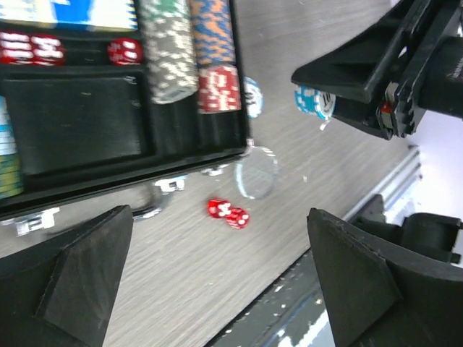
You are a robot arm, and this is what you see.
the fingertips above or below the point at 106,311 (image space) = Above
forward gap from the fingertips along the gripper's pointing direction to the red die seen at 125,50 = 14.4 cm
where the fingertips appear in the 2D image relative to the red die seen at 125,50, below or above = Below
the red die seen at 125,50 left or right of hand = Left
